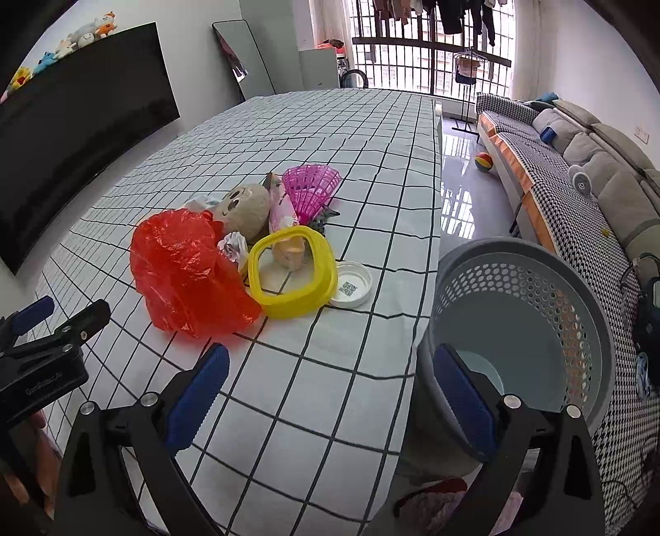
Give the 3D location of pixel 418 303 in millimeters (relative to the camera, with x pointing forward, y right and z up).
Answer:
(180, 65, -17)

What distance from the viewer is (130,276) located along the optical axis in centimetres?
24.6

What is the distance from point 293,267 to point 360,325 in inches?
2.96

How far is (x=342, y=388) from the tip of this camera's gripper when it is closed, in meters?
0.042

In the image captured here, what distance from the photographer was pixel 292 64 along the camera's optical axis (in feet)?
5.389

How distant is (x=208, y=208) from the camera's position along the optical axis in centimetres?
26.2

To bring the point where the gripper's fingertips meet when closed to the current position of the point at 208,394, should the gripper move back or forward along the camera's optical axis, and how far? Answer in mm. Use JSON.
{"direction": "back", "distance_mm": 45}

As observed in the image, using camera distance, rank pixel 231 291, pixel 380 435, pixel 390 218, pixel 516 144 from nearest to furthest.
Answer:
pixel 380 435
pixel 231 291
pixel 390 218
pixel 516 144

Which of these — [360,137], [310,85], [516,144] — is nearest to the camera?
[360,137]

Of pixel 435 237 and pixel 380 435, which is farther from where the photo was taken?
pixel 435 237

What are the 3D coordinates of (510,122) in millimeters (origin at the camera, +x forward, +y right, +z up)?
(1504, 1604, 1422)

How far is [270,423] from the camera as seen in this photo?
0.473 ft

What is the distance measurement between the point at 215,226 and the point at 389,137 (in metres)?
0.369

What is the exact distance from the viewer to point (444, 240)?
1287 millimetres

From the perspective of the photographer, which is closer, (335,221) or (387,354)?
(387,354)

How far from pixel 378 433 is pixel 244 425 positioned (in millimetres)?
88

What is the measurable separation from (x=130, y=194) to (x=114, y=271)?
29.7 centimetres

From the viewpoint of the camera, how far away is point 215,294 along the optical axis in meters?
0.151

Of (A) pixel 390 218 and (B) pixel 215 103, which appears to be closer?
(A) pixel 390 218

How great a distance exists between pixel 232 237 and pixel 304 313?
94 mm

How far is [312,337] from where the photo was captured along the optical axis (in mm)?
181

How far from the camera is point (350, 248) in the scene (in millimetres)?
235

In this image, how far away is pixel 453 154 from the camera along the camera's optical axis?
1.969 m

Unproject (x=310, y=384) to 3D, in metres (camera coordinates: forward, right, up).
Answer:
(0.159, -0.014, -0.069)

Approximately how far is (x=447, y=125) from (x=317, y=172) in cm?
334.1

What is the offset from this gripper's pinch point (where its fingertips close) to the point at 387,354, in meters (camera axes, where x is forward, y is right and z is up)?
(0.035, 0.037, -0.013)

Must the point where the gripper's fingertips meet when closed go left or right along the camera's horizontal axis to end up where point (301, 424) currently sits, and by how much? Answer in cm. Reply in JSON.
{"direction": "left", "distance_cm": 2.0}
